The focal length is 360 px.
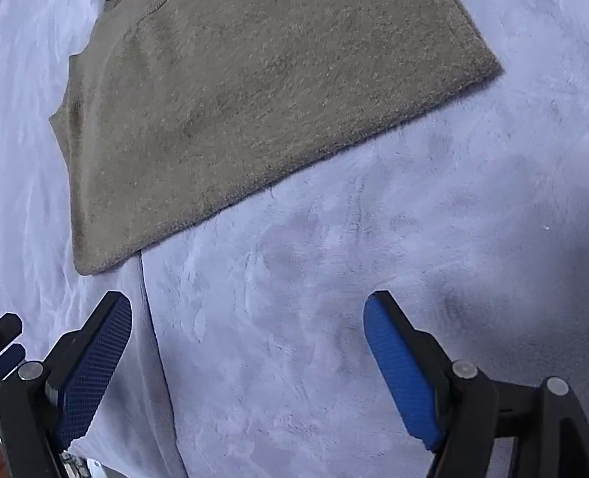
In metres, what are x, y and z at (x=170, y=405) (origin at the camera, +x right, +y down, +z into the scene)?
(-0.113, 0.162, 0.307)

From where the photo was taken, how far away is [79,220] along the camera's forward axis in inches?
13.74

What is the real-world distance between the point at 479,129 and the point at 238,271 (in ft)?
0.57

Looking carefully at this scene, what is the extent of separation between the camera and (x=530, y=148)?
0.14 meters

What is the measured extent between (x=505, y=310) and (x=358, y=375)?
0.09 meters

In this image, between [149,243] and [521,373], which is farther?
[149,243]

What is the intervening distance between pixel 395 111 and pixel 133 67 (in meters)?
0.23

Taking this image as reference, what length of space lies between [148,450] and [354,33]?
416 millimetres

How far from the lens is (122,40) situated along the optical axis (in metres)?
0.28

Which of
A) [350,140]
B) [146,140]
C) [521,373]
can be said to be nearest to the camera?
[521,373]

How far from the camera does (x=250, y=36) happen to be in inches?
8.44

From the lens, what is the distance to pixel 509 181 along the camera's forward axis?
0.15 m

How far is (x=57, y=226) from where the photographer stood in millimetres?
422

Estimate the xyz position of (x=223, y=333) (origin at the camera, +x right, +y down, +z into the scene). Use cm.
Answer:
(-5.1, 7.0, 25.8)

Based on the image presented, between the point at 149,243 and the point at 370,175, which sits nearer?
the point at 370,175

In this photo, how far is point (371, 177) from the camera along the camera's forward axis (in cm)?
18.7

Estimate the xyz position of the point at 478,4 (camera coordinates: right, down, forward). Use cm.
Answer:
(9.9, -11.4, 13.9)

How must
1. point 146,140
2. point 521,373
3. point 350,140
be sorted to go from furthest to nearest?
point 146,140 > point 350,140 > point 521,373

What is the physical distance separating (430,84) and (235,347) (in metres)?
0.21

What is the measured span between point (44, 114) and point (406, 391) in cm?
59.0

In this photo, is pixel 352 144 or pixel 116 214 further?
pixel 116 214

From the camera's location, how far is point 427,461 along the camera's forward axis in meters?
0.17

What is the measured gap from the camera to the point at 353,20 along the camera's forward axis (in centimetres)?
17.6
